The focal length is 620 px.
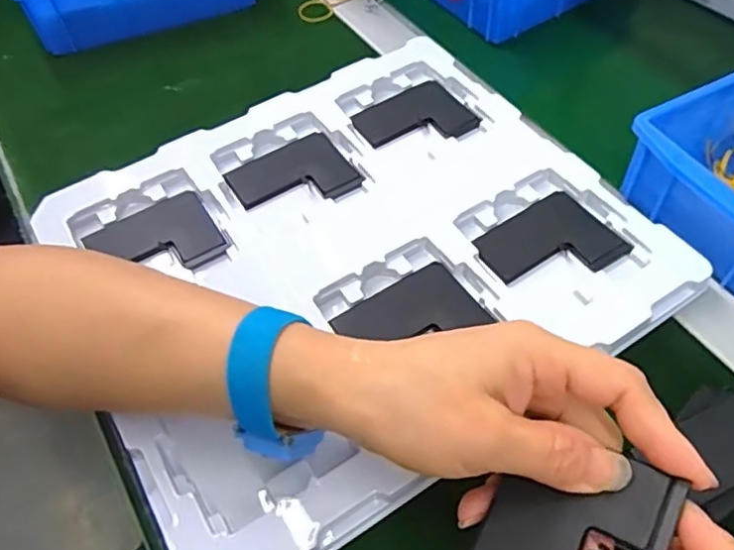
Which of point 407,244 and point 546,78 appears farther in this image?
point 546,78

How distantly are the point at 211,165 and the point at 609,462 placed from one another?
307 millimetres

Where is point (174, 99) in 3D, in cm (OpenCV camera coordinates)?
(-15.4, -14.0, 49.2)

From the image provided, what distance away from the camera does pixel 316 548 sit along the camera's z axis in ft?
0.918

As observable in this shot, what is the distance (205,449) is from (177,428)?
0.061ft

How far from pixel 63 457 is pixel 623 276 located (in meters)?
1.007

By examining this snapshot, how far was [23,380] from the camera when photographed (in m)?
0.292

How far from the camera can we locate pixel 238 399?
258 mm

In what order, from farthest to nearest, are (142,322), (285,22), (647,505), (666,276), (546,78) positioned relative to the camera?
(546,78) → (285,22) → (666,276) → (142,322) → (647,505)

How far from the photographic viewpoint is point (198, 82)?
49.9 cm

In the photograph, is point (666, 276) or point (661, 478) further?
point (666, 276)

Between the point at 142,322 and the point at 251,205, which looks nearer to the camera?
the point at 142,322

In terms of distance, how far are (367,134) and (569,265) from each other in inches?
6.61

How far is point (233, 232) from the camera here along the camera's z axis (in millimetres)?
390

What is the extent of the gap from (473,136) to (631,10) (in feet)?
0.856

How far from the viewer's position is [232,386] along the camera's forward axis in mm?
255

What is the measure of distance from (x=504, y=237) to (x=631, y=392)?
0.582ft

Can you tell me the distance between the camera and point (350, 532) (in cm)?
28.9

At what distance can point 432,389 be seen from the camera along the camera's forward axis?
22.5cm

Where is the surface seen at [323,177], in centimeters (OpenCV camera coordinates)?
(-3.0, -6.6, 42.1)

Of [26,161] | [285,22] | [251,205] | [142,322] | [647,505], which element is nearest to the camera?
[647,505]

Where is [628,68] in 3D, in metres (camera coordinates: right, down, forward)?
(0.254, -0.201, 0.605)

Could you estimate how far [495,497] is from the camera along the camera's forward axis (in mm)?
245
